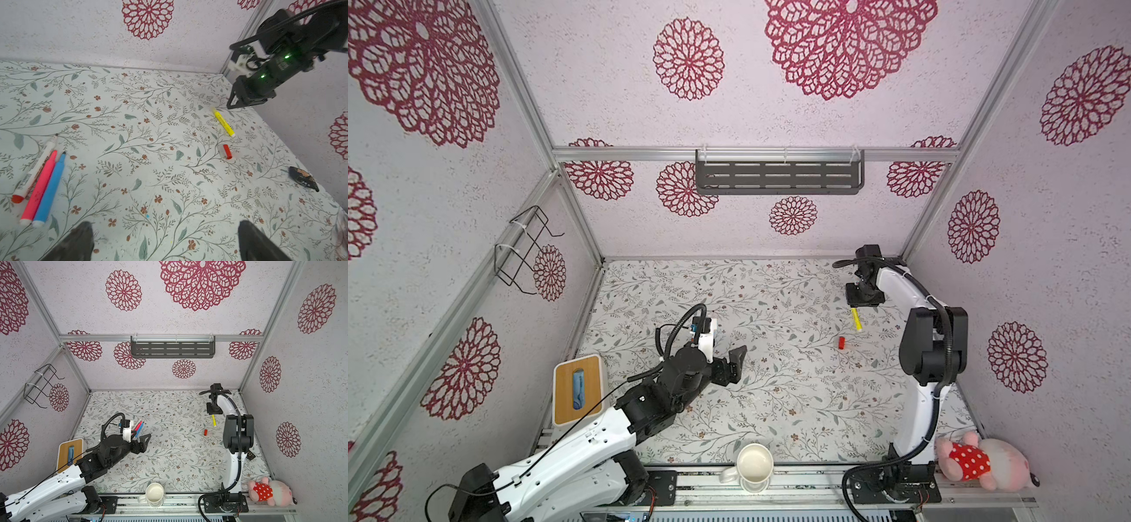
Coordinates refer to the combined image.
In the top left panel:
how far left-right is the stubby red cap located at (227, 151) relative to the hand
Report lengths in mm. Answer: 170 mm right
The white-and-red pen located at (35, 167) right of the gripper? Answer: no
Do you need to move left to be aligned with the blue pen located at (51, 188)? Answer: yes
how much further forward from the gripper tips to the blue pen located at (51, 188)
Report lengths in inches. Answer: approx. 6.0 in
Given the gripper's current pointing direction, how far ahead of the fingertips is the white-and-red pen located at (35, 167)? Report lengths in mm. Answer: approx. 172 mm
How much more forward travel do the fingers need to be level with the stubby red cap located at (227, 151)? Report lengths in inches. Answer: approx. 13.1 in
